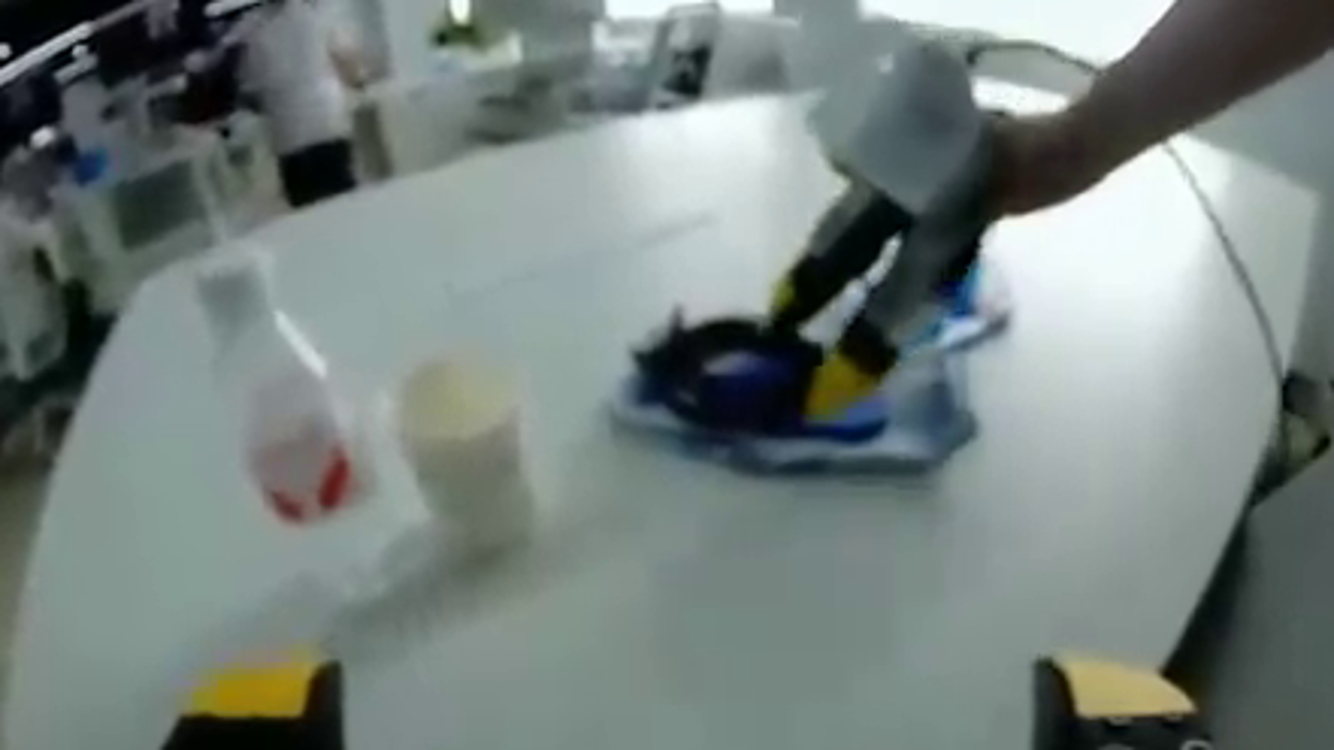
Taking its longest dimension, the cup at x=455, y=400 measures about 9.8 centimetres.
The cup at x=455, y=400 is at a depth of 30.0 centimetres.
